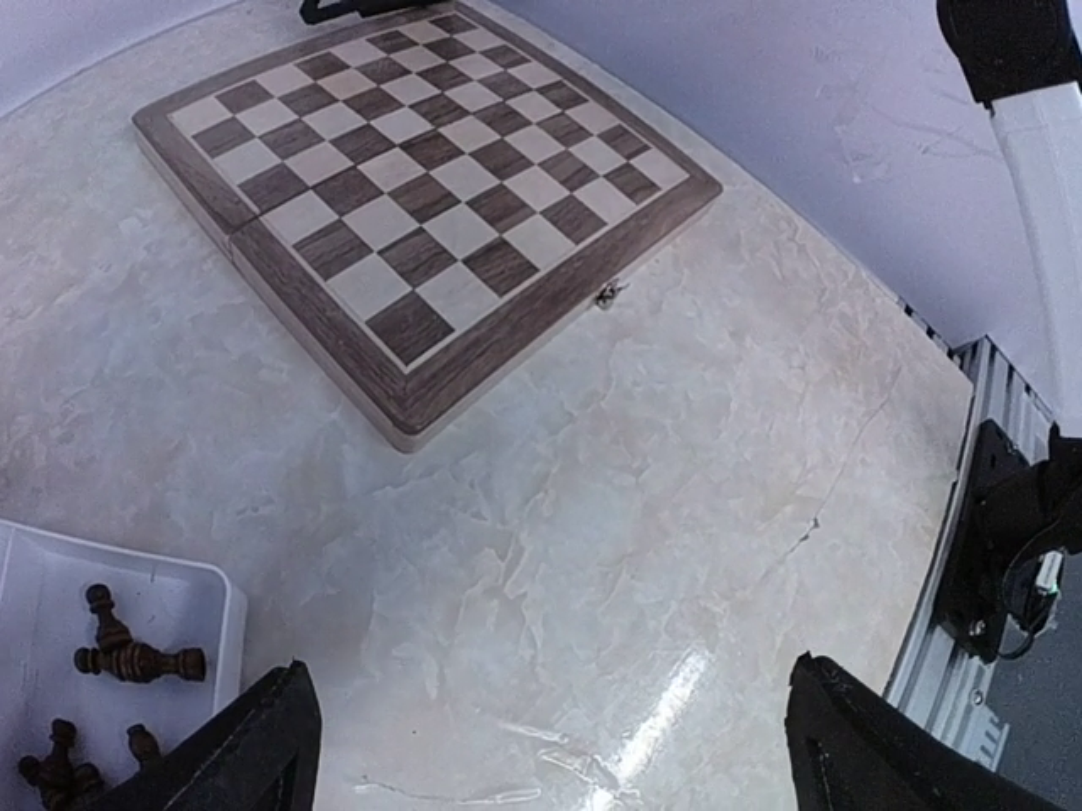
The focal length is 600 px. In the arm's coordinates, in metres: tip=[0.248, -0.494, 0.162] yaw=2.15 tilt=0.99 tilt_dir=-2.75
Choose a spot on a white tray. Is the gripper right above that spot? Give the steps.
White tray: at (178, 604)
Spot straight below the gripper: (447, 704)
Offset right in the picture: about -0.116 m
Offset up in the picture: about 0.029 m
Picture right, in the arm's axes = (cos(yaw), sin(yaw)) = (cos(2.15), sin(2.15)) = (-0.547, 0.837)
Picture up, in the arm's axes = (-sin(yaw), cos(yaw)) = (-0.837, -0.547)
Move = offset right * picture right + offset up * picture up = -0.116 * (-0.547, 0.837) + 0.029 * (-0.837, -0.547) = (0.039, -0.113) m
New position = tip + move = (0.248, -0.494) + (0.039, -0.113) = (0.287, -0.607) m
Distance to move = sqrt(0.039^2 + (-0.113)^2) = 0.120 m
Lined up (within 0.02 m)? 0.120 >= 0.02, so no
